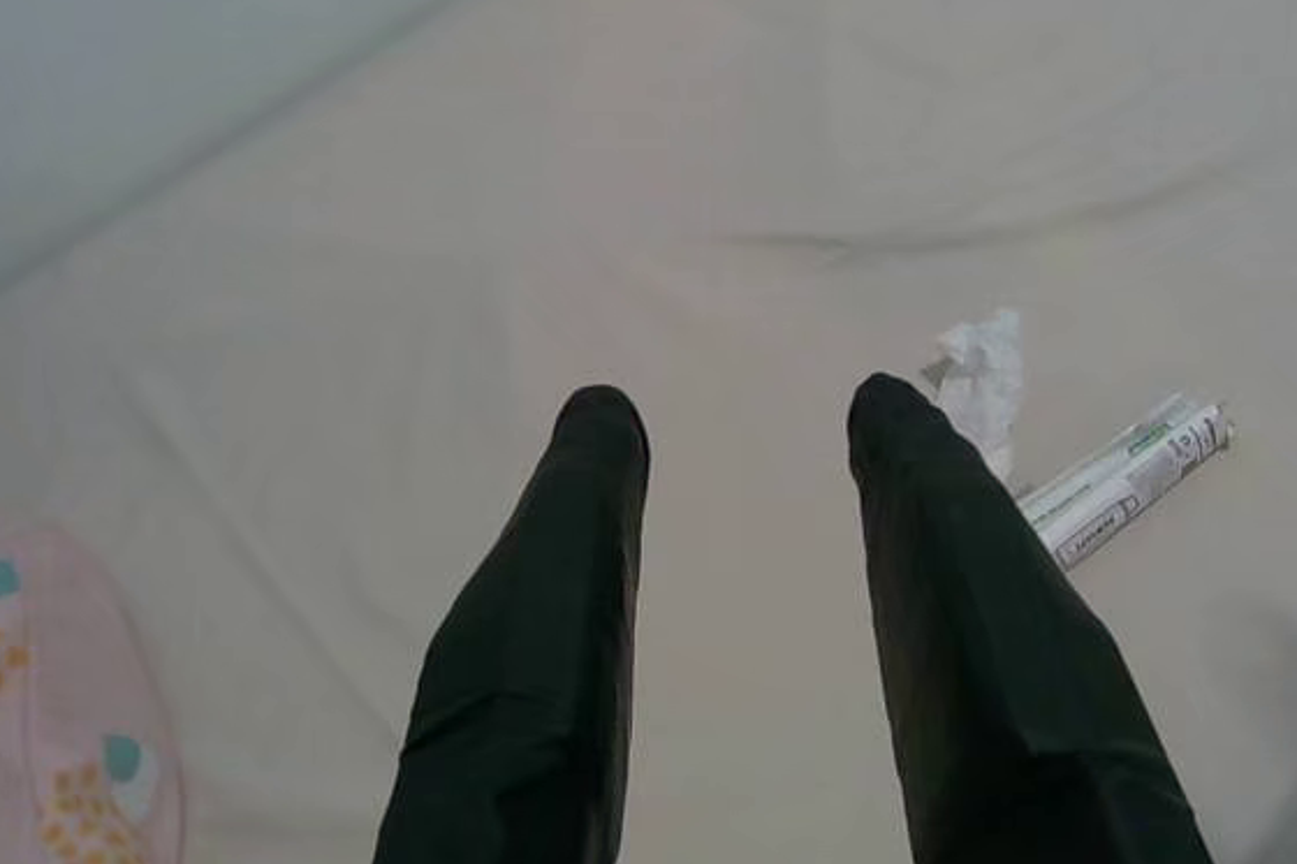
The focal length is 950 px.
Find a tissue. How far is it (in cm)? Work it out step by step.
Location: (985, 378)
Edge pixels: (920, 381), (1019, 396)
Size in the image = √((1019 - 920)² + (396 - 381)²) = 100 px
Physical size ≈ 4.7 cm
Depth = focal length · physical size / size in the image = 950 · 4.7 / 100 = 44.6 cm
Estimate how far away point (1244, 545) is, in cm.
38.9
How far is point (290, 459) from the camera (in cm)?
56.1
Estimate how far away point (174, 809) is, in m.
0.436
